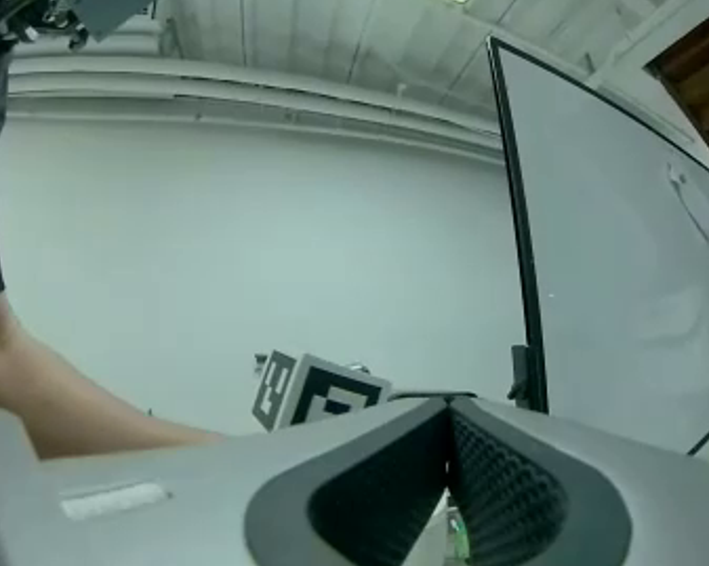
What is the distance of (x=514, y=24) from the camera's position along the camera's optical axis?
135.4cm

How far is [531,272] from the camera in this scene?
38.9cm

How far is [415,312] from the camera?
6.832 feet

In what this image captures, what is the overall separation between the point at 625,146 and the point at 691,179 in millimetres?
451

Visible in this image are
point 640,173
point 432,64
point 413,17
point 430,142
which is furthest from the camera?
point 430,142

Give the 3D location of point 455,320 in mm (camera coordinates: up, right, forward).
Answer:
(-272, 683, 2117)

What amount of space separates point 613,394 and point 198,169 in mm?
2399

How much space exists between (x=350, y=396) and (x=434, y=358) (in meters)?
1.944

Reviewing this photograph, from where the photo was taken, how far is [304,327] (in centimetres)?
195.6

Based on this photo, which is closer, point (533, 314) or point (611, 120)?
point (533, 314)

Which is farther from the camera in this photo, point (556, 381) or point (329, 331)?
point (329, 331)

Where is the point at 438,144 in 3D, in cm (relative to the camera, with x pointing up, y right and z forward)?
(105.3, 60.0, 219.8)

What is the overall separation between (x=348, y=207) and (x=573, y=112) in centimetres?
175.0

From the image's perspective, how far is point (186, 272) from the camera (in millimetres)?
1926

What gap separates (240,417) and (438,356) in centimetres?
124.5

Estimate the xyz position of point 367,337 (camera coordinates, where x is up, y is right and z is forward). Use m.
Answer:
(-0.339, 0.072, 1.999)

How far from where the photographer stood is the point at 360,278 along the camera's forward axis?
2075mm

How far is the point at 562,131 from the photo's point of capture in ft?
1.540

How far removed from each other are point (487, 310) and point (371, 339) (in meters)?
0.878

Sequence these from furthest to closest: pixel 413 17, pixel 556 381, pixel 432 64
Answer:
pixel 432 64
pixel 413 17
pixel 556 381

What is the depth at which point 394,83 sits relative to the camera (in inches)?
79.64

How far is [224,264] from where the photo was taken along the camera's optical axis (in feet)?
6.456
